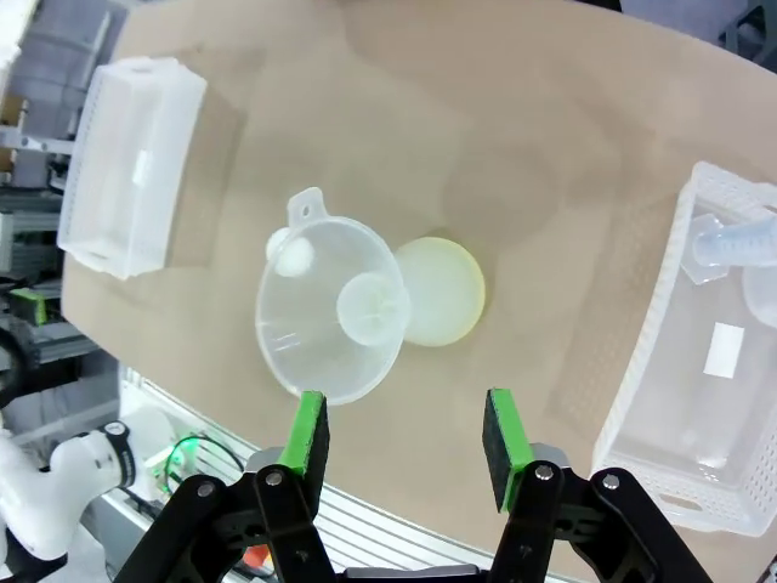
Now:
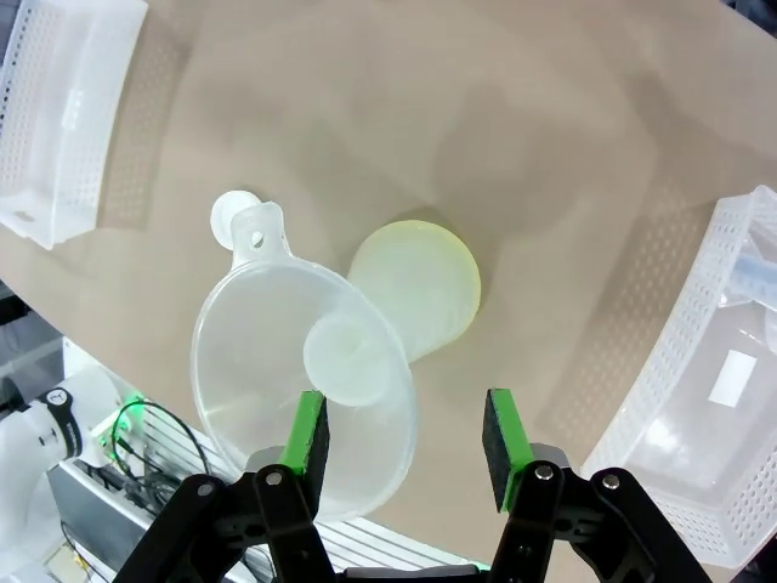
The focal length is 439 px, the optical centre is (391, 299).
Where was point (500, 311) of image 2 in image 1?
[505, 308]
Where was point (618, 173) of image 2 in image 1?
[589, 183]
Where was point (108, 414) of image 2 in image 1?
[163, 448]
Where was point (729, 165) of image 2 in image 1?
[685, 162]
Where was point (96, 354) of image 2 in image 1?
[158, 380]
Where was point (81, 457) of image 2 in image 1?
[134, 487]
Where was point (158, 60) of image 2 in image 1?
[217, 127]
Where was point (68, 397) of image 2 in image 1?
[126, 429]
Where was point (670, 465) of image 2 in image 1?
[679, 443]
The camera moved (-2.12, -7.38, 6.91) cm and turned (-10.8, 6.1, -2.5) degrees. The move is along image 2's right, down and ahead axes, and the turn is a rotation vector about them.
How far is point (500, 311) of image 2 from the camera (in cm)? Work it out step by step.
Same point in image 1: (505, 308)
Lens distortion: small
Without the rotation = (505, 308) rotated by (10.8, -6.1, 2.5) degrees = (459, 229)
Disparity in y = 229 - 311 = -82 px
Pixels from centre = 229 - 299 = -70 px
Depth = (focal length * move down - pixels from centre * move ahead) / disparity = (439 * (-7.38) - (-70) * 6.91) / (-82) = (-3239.82 - (-483.7)) / (-82) = -2756.12 / (-82) = 33.6 cm
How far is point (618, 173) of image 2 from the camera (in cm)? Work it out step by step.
Same point in image 1: (589, 183)
Lens distortion: too large to triangulate
Depth ~ 29.3 cm
